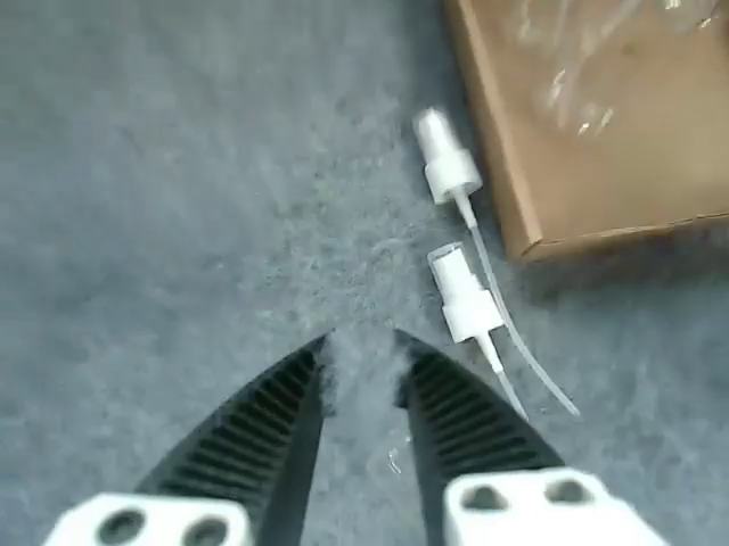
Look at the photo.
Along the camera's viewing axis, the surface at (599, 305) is 0.23m out.
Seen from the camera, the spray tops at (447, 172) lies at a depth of 0.22m.
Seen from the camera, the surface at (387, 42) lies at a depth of 0.26m.
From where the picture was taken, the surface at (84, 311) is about 0.25m away.
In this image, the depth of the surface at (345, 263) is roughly 0.24m.
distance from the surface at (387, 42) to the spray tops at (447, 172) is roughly 0.08m
